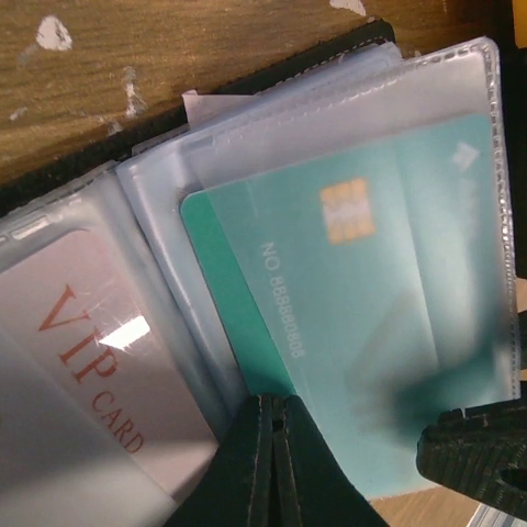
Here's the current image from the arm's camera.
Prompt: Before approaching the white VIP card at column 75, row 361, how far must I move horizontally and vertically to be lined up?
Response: 0.029 m left, 0.033 m up

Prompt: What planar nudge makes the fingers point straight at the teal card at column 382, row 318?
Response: 0.022 m right, 0.025 m up

